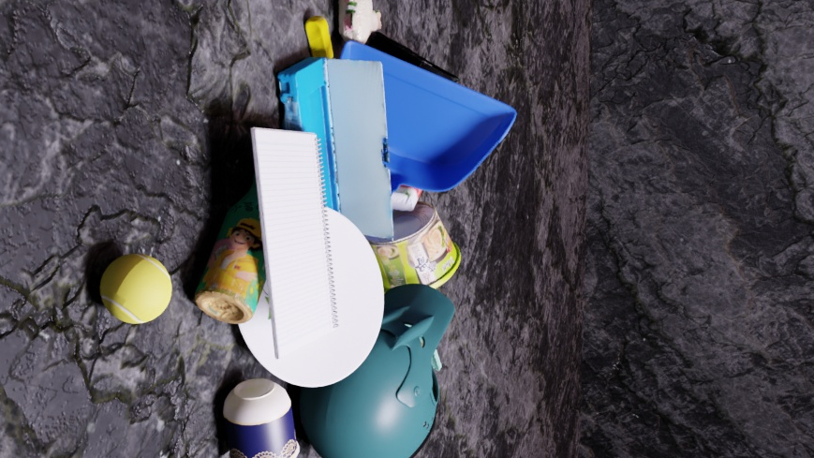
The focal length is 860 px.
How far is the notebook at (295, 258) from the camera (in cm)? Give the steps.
Edges: (285, 130), (307, 344)
Physical size ≈ 24.8 cm
Size in pixels = √((307 − 285)² + (344 − 130)²) = 215 px
Distance = focal length × physical size ÷ size in pixels = 860 × 24.8 ÷ 215 = 99.2 cm
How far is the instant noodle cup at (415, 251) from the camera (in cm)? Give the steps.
Edges: (418, 202), (444, 283)
Physical size ≈ 13.1 cm
Size in pixels = √((444 − 418)² + (283 − 202)²) = 85 px
Distance = focal length × physical size ÷ size in pixels = 860 × 13.1 ÷ 85 = 132.5 cm
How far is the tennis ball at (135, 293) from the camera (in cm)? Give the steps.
Edges: (99, 289), (172, 289)
Physical size ≈ 6.8 cm
Size in pixels = 172 − 99 = 73 px
Distance = focal length × physical size ÷ size in pixels = 860 × 6.8 ÷ 73 = 80.1 cm
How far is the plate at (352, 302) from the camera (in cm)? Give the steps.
Edges: (370, 245), (266, 370)
Physical size ≈ 20.5 cm
Size in pixels = √((370 − 266)² + (370 − 245)²) = 163 px
Distance = focal length × physical size ÷ size in pixels = 860 × 20.5 ÷ 163 = 108.2 cm
